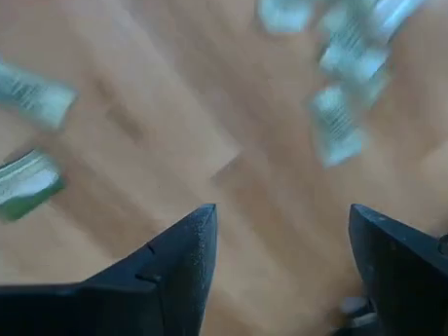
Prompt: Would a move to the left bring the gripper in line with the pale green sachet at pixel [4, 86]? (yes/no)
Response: Yes

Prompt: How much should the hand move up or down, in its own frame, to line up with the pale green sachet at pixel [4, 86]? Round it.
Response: 3 centimeters up

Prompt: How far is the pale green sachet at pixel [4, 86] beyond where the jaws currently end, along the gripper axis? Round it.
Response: About 11 centimeters

